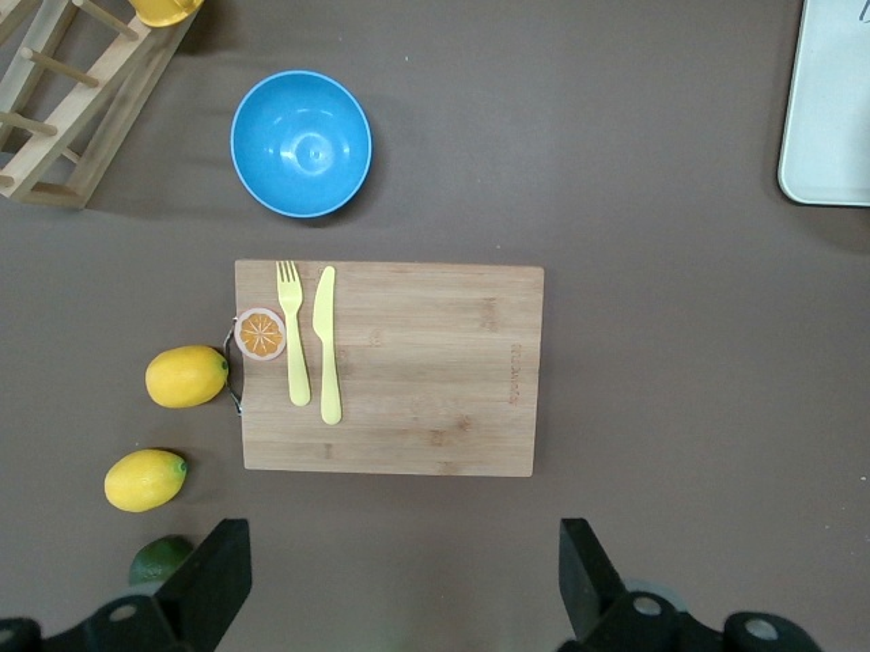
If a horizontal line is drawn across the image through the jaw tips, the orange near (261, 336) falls above it.
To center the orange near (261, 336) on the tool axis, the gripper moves 0.181 meters left and 0.022 meters up.
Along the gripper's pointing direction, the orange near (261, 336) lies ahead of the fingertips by 0.405 meters.
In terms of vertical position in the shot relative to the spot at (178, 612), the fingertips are further up.
